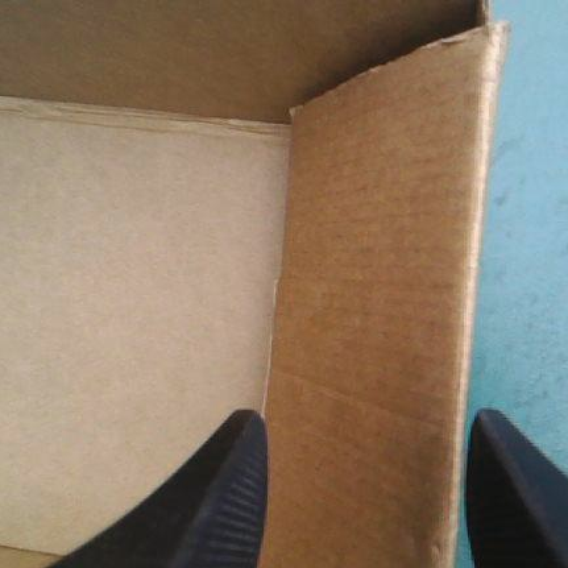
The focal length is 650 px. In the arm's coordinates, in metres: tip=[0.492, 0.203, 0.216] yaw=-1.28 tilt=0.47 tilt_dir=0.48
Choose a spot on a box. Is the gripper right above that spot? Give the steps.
Box: at (208, 211)
Going straight down, the gripper lands at: (374, 431)
Error right in the picture ≈ -0.073 m
Error up in the picture ≈ 0.073 m
Picture right, in the arm's axes = (cos(yaw), sin(yaw)) = (cos(-1.28), sin(-1.28)) = (0.287, -0.958)
Picture up, in the arm's axes = (-sin(yaw), cos(yaw)) = (0.958, 0.287)
Move = error right · picture right + error up · picture up = -0.073 · (0.287, -0.958) + 0.073 · (0.958, 0.287) = (0.049, 0.091) m
Target = tip + move = (0.492, 0.203) + (0.049, 0.091) = (0.541, 0.294) m
Distance to move = √(0.049² + 0.091²) = 0.103 m
Lined up (within 0.02 m)? 0.103 ≥ 0.02, so no
